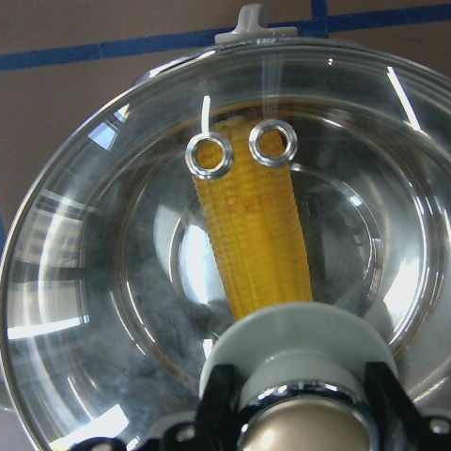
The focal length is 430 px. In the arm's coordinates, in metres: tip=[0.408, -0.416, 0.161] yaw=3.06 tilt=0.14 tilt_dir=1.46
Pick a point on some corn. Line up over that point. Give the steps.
Corn: at (248, 206)
Spot straight below the gripper: (290, 309)
Offset right in the image ≈ -0.021 m
Offset up in the image ≈ 0.055 m
Image right, in the arm's axes = (cos(yaw), sin(yaw)) = (cos(3.06), sin(3.06)) = (-0.997, 0.082)
Image up, in the arm's axes = (-sin(yaw), cos(yaw)) = (-0.082, -0.997)
Move = offset right × image right + offset up × image up = -0.021 × (-0.997, 0.082) + 0.055 × (-0.082, -0.997) = (0.016, -0.057) m
New position = tip + move = (0.408, -0.416) + (0.016, -0.057) = (0.424, -0.473) m
Distance to move = √(0.016² + (-0.057)²) = 0.059 m
Lined up to begin with (within 0.02 m)? 0.059 ≥ 0.02, so no
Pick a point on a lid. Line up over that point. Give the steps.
Lid: at (419, 223)
Spot straight below the gripper: (290, 309)
Offset right in the image ≈ 0.076 m
Offset up in the image ≈ 0.035 m
Image right, in the arm's axes = (cos(yaw), sin(yaw)) = (cos(3.06), sin(3.06)) = (-0.997, 0.082)
Image up, in the arm's axes = (-sin(yaw), cos(yaw)) = (-0.082, -0.997)
Move = offset right × image right + offset up × image up = 0.076 × (-0.997, 0.082) + 0.035 × (-0.082, -0.997) = (-0.079, -0.029) m
New position = tip + move = (0.408, -0.416) + (-0.079, -0.029) = (0.329, -0.445) m
Distance to move = √((-0.079)² + (-0.029)²) = 0.084 m
Lined up to begin with (within 0.02 m)? 0.084 ≥ 0.02, so no
